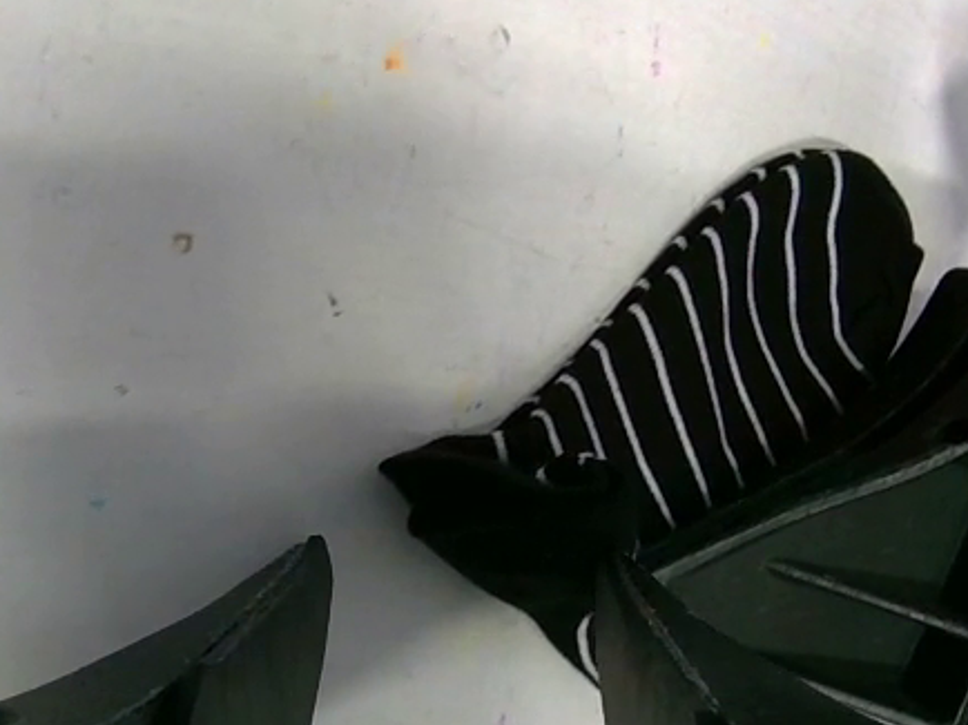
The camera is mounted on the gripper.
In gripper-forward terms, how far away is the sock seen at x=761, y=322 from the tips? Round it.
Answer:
roughly 0.07 metres
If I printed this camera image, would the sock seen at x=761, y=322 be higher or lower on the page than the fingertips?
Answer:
higher
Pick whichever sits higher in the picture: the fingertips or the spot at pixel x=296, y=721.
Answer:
the fingertips
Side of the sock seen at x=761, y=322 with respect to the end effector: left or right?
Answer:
right
